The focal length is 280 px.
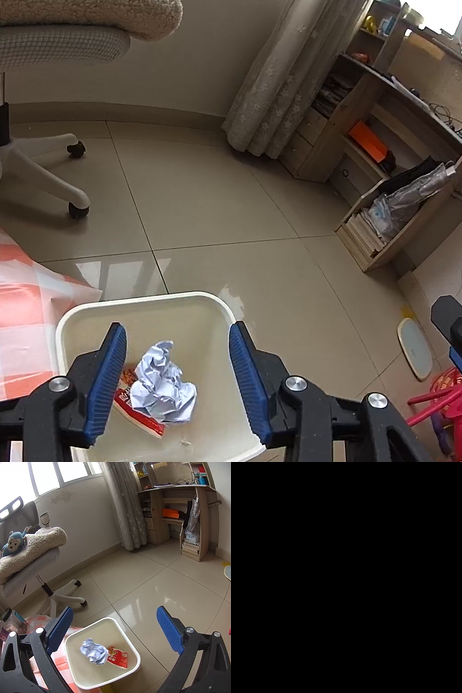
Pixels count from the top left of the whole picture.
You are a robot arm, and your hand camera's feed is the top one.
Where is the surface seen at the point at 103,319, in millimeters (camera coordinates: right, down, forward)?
(-150, 105, 300)

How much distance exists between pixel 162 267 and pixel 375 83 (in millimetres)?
1334

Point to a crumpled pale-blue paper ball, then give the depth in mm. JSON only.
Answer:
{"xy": [166, 382], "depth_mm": 252}

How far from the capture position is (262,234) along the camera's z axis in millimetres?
991

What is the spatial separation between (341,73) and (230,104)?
61.9 centimetres

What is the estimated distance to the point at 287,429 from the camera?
0.199 ft

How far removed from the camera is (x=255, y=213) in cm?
107.0

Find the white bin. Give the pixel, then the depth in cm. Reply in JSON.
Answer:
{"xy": [138, 308], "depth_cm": 32.3}

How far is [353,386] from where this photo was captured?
707mm

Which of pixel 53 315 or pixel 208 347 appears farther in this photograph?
pixel 208 347

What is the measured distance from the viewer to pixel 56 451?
0.130ft

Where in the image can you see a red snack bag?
(138, 414)

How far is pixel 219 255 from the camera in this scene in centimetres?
83.1

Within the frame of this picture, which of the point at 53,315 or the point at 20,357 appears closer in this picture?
the point at 20,357

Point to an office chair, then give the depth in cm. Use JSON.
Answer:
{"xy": [9, 44], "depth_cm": 24.2}

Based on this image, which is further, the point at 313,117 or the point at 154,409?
the point at 313,117

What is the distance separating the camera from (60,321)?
10.00 inches

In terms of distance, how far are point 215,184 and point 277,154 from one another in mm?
480

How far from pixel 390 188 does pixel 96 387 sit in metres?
1.247

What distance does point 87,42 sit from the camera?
13.04 inches

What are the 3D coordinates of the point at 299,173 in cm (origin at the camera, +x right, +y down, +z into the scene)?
(36.6, -30.6, 145.3)
